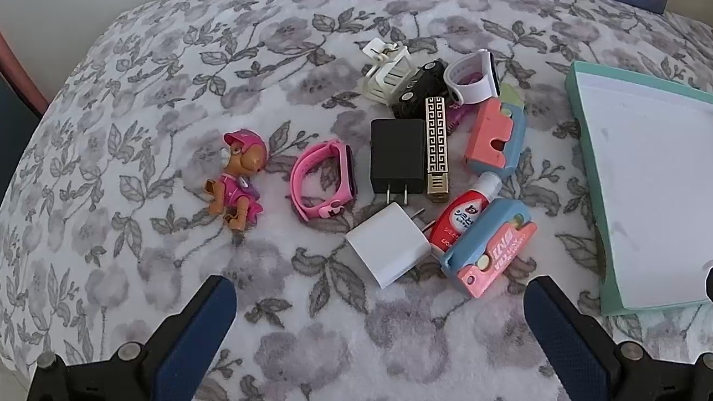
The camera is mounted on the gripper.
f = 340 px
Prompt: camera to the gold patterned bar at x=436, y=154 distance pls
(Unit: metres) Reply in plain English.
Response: The gold patterned bar at x=436, y=154 is at a depth of 0.249 metres.

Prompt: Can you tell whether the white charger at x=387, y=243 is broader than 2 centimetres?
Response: Yes.

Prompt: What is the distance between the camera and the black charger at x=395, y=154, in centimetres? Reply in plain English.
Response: The depth of the black charger at x=395, y=154 is 24.8 centimetres.

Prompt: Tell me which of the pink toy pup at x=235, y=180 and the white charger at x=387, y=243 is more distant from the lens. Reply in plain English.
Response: When the pink toy pup at x=235, y=180 and the white charger at x=387, y=243 are compared by camera distance, the farther is the pink toy pup.

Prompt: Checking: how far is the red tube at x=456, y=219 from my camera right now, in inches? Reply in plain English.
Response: The estimated depth of the red tube at x=456, y=219 from the camera is 8.9 inches.

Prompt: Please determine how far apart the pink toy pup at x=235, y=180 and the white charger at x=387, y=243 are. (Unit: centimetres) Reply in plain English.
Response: Measured in 3D, the distance from the pink toy pup at x=235, y=180 to the white charger at x=387, y=243 is 13.3 centimetres.

